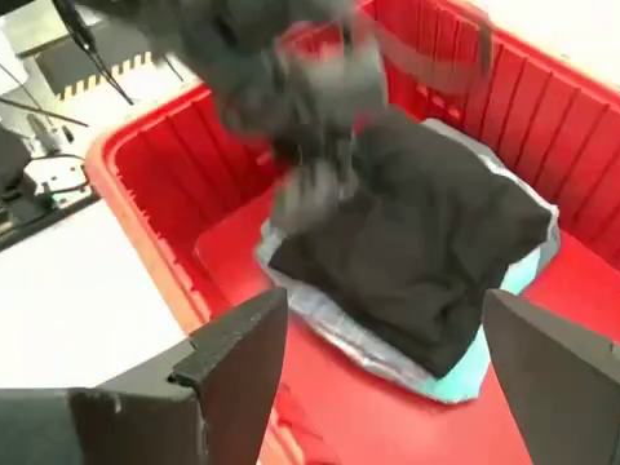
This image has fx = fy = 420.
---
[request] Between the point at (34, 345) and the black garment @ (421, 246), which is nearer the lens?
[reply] the black garment @ (421, 246)
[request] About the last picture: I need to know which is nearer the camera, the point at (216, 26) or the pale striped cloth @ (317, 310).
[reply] the point at (216, 26)
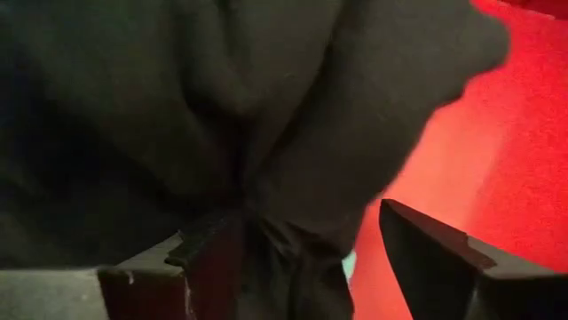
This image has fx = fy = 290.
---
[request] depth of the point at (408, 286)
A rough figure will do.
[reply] 0.09 metres
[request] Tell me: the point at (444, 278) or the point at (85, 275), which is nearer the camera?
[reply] the point at (85, 275)
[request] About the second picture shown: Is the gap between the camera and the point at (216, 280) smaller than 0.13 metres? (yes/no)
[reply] yes
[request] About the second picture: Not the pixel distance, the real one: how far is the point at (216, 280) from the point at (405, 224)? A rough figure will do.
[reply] 0.06 metres
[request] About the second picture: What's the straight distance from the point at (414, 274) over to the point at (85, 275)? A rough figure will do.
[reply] 0.08 metres
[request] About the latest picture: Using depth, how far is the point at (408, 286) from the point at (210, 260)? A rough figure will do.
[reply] 0.06 metres
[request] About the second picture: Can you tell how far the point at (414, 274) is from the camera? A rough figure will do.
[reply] 0.08 metres
